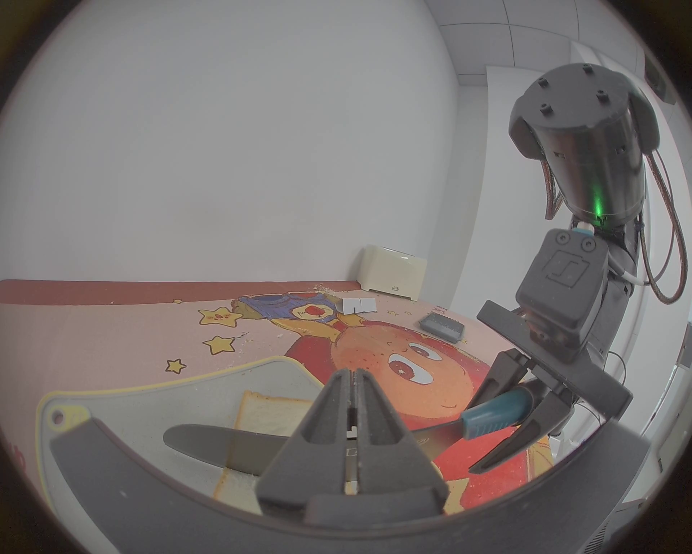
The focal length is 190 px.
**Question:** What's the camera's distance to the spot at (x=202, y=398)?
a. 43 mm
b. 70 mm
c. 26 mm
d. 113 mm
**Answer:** d

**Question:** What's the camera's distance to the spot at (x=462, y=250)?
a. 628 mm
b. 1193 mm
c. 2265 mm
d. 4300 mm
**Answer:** b

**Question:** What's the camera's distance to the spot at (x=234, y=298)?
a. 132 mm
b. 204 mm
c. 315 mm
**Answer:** c

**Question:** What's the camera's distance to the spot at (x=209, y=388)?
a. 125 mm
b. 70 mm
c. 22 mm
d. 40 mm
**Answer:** a

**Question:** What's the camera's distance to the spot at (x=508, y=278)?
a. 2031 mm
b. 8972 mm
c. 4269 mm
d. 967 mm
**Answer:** d

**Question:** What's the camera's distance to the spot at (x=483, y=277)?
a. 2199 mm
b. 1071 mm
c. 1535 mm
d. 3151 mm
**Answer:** b

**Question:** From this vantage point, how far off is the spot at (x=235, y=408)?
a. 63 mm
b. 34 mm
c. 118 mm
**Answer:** c

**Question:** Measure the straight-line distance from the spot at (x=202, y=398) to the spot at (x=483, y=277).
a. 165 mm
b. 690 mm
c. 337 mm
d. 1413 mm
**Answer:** d

